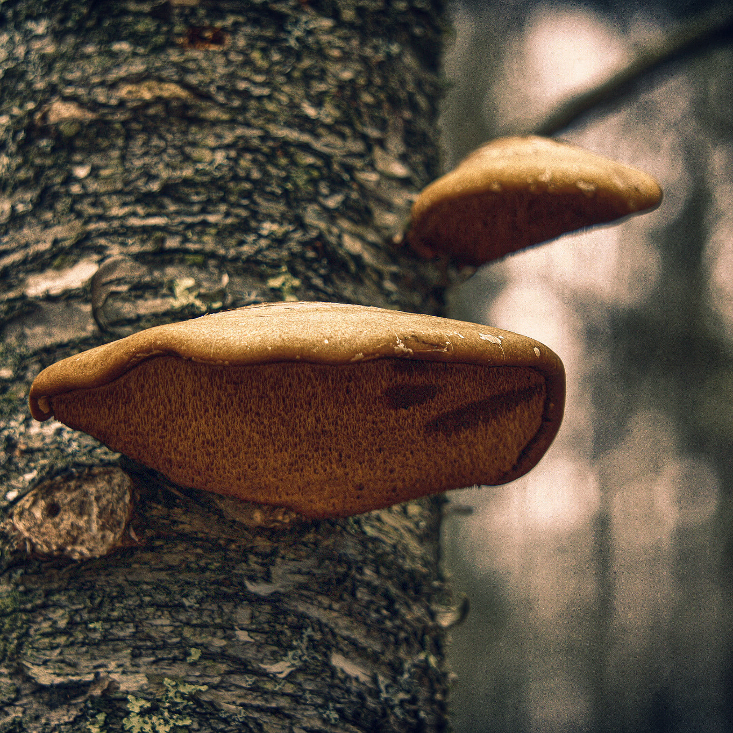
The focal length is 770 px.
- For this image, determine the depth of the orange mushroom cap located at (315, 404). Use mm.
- 212 millimeters.
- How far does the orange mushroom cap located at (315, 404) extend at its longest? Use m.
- It measures roughly 0.145 meters.
